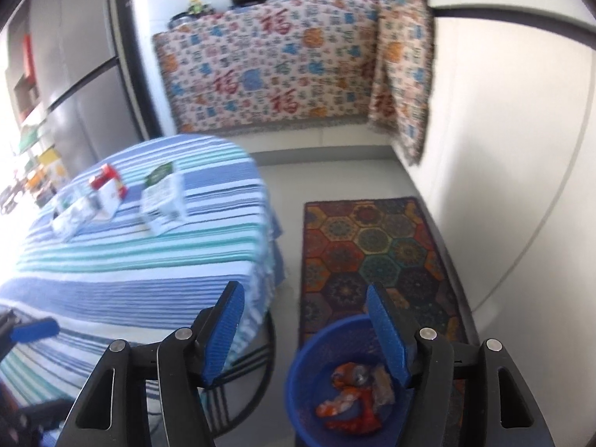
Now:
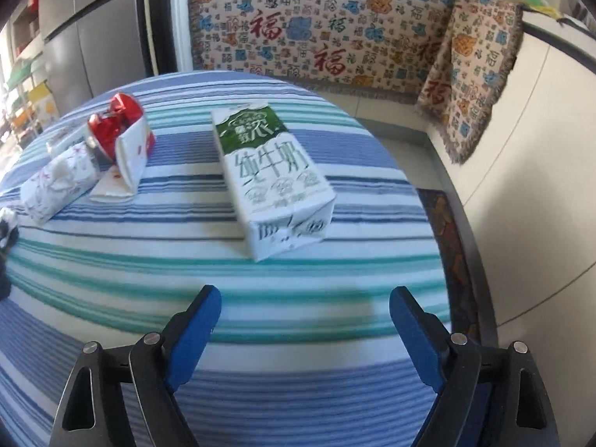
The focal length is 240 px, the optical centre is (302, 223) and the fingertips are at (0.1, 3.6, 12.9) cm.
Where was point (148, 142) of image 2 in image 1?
[121, 190]
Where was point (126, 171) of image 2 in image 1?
[104, 207]
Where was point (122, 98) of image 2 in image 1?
[108, 166]
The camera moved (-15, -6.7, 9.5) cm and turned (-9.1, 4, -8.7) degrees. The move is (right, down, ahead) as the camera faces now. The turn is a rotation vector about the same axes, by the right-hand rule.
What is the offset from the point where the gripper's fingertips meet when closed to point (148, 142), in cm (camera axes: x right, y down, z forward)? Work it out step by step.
Same point in image 1: (121, 190)
Lens distortion: too large to triangulate
Depth by eye ≈ 16.6 cm
Right of the camera ≈ -13.1 cm
Down from the camera ≈ -6.9 cm
Offset = (right, down, depth) − fingertips = (-13.1, -6.9, 16.6) − (0.1, 3.6, 12.9) = (-13.2, -10.5, 3.7) cm
Would closing now pinch that exact spot? no
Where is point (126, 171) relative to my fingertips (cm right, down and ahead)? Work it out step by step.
Same point in image 1: (104, 207)
Lens distortion: too large to triangulate
Depth by eye ≈ 13.6 cm
Right of the camera ≈ -12.6 cm
Down from the camera ≈ -3.7 cm
Offset = (right, down, depth) − fingertips = (-12.6, -3.7, 13.6) − (0.1, 3.6, 12.9) = (-12.7, -7.3, 0.7) cm
Would closing now pinch that exact spot? no
